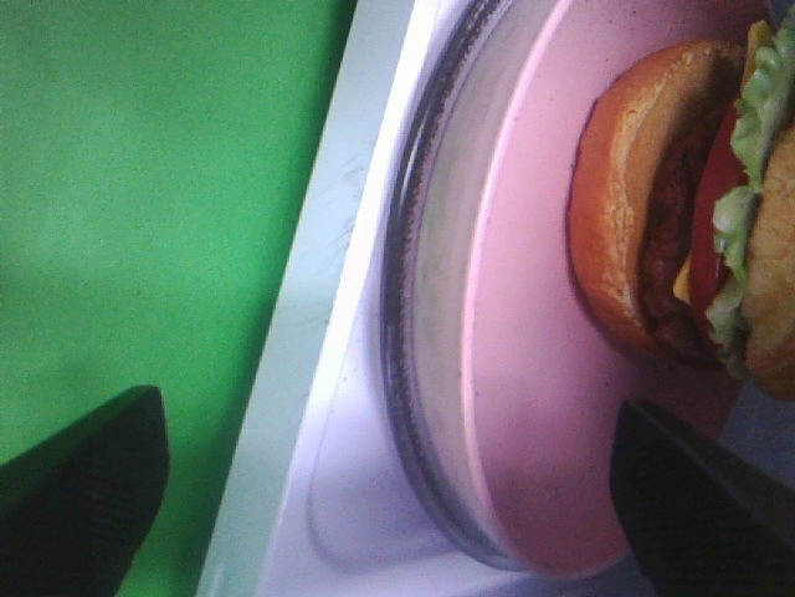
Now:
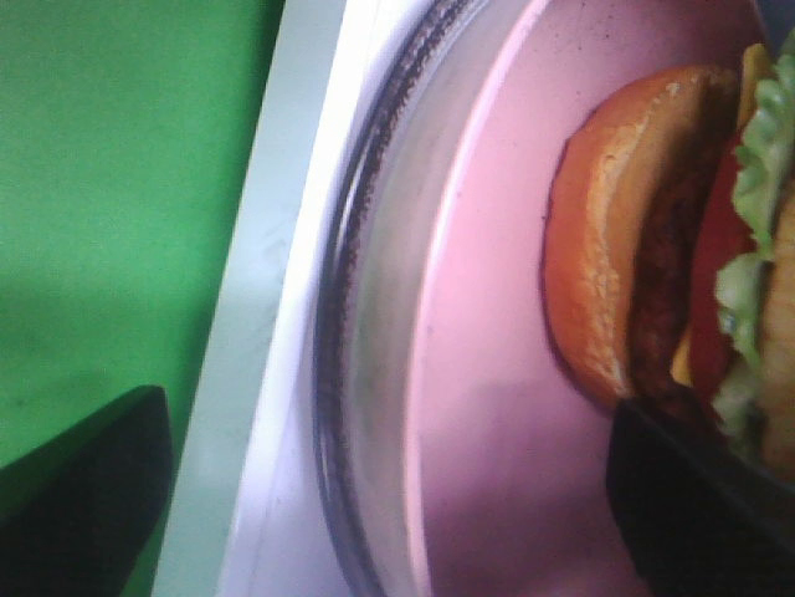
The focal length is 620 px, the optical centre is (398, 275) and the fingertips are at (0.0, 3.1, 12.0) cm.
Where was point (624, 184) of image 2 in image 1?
[642, 134]
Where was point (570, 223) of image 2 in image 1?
[595, 167]
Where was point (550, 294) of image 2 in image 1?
[574, 232]
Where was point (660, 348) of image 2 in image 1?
[664, 272]
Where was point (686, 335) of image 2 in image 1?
[687, 259]
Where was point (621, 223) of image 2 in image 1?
[638, 167]
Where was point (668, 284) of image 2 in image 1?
[675, 218]
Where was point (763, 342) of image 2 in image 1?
[749, 261]
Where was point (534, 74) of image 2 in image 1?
[572, 40]
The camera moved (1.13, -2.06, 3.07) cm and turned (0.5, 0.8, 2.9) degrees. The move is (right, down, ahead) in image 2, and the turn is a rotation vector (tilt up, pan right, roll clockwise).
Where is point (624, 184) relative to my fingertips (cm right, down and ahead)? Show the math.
Match in image 1: (642, 134)
Lens distortion: small
Corrected for the turn = (642, 134) rotated by (-0.5, -0.8, -2.9) degrees = (624, 129)
Parallax in y = 129 - 184 = -55 px
Pixels from centre = 129 - 275 = -146 px
Depth = (focal length × move down - pixels from centre × move ahead) / parallax = (620 × (-2.06) - (-146) × 3.07) / (-55) = (-1277.2 - (-448.22)) / (-55) = -828.98 / (-55) = 15.1 cm
Right of the camera = (x - centre x) × depth / focal length = (624 - 398) × 15.1 / 620 = 5.5 cm
Down from the camera = (y - centre y) × depth / focal length = (184 - 275) × 15.1 / 620 = -2.2 cm
Offset = (right, down, depth) - fingertips = (5.5, -2.2, 15.1) - (0.0, 3.1, 12.0) = (5.5, -5.3, 3.1) cm
Between the fingers? no
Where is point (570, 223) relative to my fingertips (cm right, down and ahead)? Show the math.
Match in image 1: (595, 167)
Lens distortion: small
Corrected for the turn = (595, 167) rotated by (-0.5, -0.8, -2.9) degrees = (580, 163)
Parallax in y = 163 - 223 = -60 px
Pixels from centre = 163 - 275 = -112 px
Depth = (focal length × move down - pixels from centre × move ahead) / parallax = (620 × (-2.06) - (-112) × 3.07) / (-60) = (-1277.2 - (-343.84)) / (-60) = -933.36 / (-60) = 15.6 cm
Right of the camera = (x - centre x) × depth / focal length = (570 - 398) × 15.6 / 620 = 4.3 cm
Down from the camera = (y - centre y) × depth / focal length = (223 - 275) × 15.6 / 620 = -1.3 cm
Offset = (right, down, depth) - fingertips = (4.3, -1.3, 15.6) - (0.0, 3.1, 12.0) = (4.3, -4.4, 3.6) cm
Between the fingers? no
